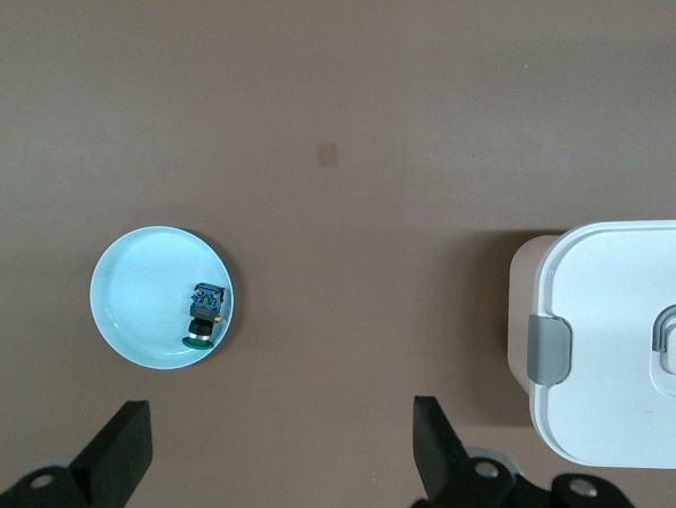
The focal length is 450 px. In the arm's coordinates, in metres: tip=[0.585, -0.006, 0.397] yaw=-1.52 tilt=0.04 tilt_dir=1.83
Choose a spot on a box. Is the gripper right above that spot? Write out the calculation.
Box: pixel (606, 348)
Spot straight below the gripper: (319, 255)
Gap right in the picture ≈ 0.271 m
Gap up in the picture ≈ -0.070 m
Picture right, in the arm's axes = (cos(yaw), sin(yaw)) = (cos(-1.52), sin(-1.52)) = (0.051, -0.999)
Picture up, in the arm's axes = (-sin(yaw), cos(yaw)) = (0.999, 0.051)
Move = gap right × picture right + gap up × picture up = 0.271 × (0.051, -0.999) + (-0.070) × (0.999, 0.051) = (-0.056, -0.274) m
New position = tip + move = (0.585, -0.006) + (-0.056, -0.274) = (0.529, -0.280) m
Length of the move = √((-0.056)² + (-0.274)²) = 0.280 m
Lined up (within 0.02 m)? 0.280 ≥ 0.02, so no
